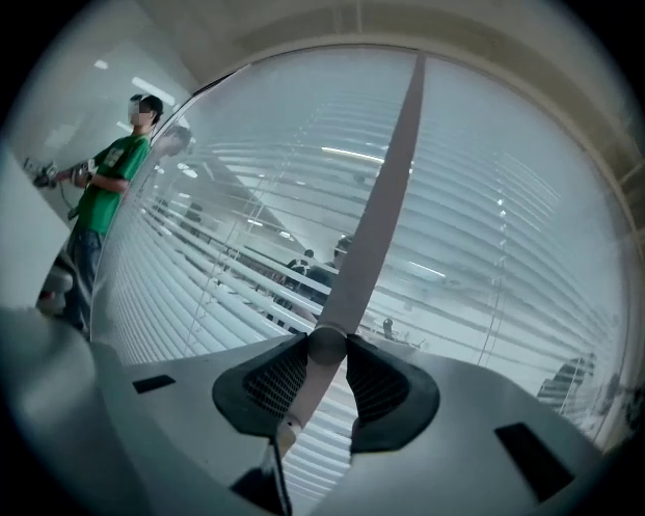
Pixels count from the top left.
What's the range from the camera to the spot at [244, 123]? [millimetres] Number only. 253
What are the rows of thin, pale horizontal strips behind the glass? Window blinds
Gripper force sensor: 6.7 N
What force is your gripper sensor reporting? 6.7 N
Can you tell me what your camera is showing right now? A gripper with two dark fingers is at a long, pale, tapered object in front of a glass window with blinds, while a person in a green shirt stands off to the left.
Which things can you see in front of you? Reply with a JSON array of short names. ["gripper fingers", "long pale blade-shaped object", "window blinds", "glass window", "person in a green shirt", "ceiling lights"]
